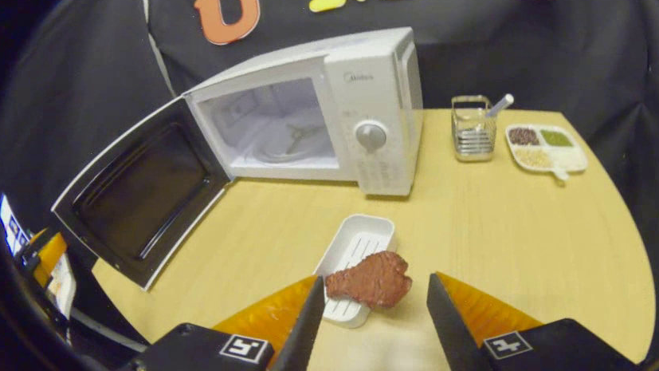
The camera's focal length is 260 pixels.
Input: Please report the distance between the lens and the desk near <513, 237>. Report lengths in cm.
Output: about 27.2 cm
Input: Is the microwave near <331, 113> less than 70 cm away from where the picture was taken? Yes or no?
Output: yes
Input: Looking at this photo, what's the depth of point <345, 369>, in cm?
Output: about 20.5 cm
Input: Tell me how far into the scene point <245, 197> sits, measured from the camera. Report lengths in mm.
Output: about 493 mm
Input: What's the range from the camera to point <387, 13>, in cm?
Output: about 55.8 cm
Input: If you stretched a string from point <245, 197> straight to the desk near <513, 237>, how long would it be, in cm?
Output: about 47.3 cm
